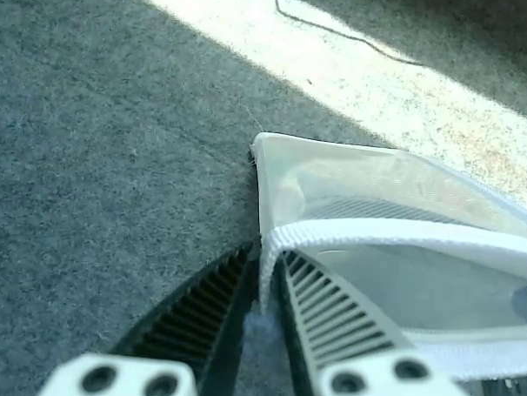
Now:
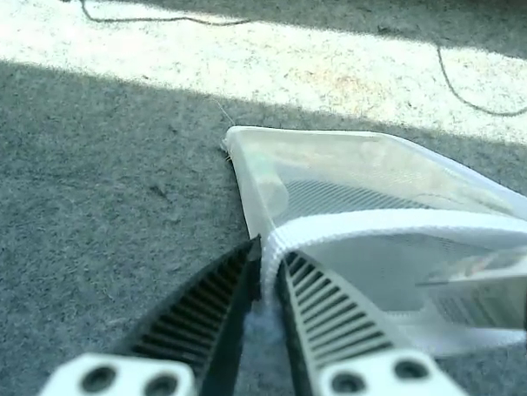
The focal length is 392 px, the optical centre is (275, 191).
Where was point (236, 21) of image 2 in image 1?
[410, 61]
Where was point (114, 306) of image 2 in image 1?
hidden
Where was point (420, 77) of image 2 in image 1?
out of view
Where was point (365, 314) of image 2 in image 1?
on the gripper
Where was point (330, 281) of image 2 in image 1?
on the gripper
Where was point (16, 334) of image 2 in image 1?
[118, 269]
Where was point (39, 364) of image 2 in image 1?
[128, 305]
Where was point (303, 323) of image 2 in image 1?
on the gripper
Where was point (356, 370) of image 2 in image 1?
on the gripper
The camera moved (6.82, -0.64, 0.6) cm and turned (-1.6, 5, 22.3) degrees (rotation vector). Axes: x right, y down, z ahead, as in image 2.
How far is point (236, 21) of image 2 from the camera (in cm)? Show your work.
In image 1: (410, 61)
Lens distortion: small
Corrected for the turn = (410, 61) rotated by (1.6, -5, -22.3) degrees = (315, 17)
Shift in x = 315 − 236 = 79 px
Pixels from centre = 315 − 275 = 40 px
Depth = (focal length × move right − pixels from centre × move ahead) ÷ shift = (392 × 6.82 − 40 × 0.6) ÷ 79 = (2673.44 − 24) ÷ 79 = 2649.44 ÷ 79 = 33.5 cm
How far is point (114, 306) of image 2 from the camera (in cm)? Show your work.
In image 1: hidden, so can't triangulate
Depth ≈ 27.4 cm
